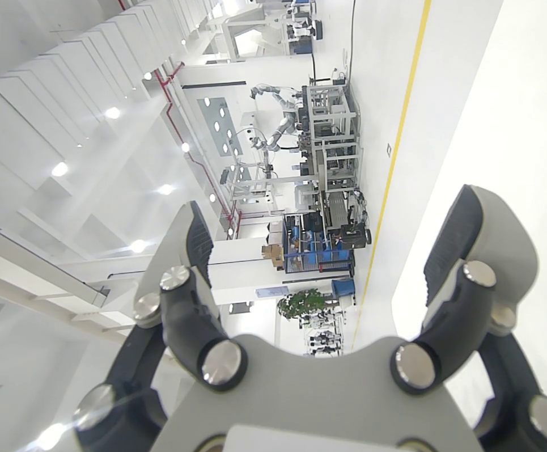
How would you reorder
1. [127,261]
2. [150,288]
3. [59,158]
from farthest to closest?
[127,261], [59,158], [150,288]

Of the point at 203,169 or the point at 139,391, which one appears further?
the point at 203,169

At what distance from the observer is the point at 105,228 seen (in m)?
5.204

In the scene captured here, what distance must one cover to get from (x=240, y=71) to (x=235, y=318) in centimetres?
645.4

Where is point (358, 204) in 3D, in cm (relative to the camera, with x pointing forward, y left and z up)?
(439.5, -156.8, 40.4)

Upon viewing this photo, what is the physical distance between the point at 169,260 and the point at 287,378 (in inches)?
2.39

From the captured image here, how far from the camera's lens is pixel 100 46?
10.987 feet

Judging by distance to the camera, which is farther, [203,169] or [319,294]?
[203,169]

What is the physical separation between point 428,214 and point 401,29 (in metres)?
2.257

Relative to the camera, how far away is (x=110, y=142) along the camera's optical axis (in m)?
4.544

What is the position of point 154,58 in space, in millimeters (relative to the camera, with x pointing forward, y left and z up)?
(4115, 1882, 2723)

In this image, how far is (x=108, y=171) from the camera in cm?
437.4

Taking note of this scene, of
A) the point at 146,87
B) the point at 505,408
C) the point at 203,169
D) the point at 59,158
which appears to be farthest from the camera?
the point at 203,169

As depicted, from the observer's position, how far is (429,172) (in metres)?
1.728

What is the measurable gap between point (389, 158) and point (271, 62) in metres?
4.188

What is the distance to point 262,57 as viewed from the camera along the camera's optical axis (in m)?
5.249

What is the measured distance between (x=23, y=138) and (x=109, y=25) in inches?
68.34

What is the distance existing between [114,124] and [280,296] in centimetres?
481.2

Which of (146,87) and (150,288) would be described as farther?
(146,87)

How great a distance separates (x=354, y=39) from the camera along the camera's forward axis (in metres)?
3.138

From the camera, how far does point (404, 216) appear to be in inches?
94.69

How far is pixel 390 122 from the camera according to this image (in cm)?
236.4

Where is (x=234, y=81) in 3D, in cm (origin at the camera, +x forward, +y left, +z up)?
(566.2, 87.5, 338.5)
